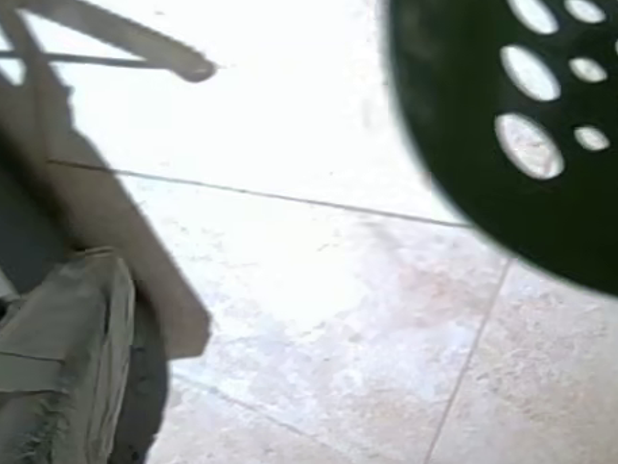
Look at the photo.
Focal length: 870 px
Please verify whether the lens is less than 10in from the spot at pixel (26, 65). -> No
Depth estimate for the spot at pixel (377, 329), please. -> ~29.4in
What's the z-distance of the spot at pixel (336, 325) from the camera? -> ~29.3in
